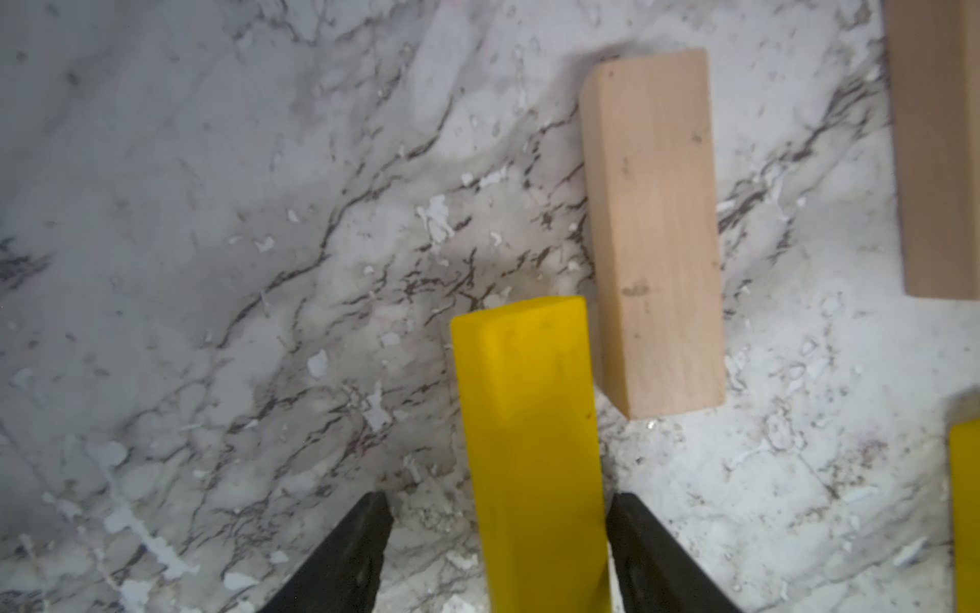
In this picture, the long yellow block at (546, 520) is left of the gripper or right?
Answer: right
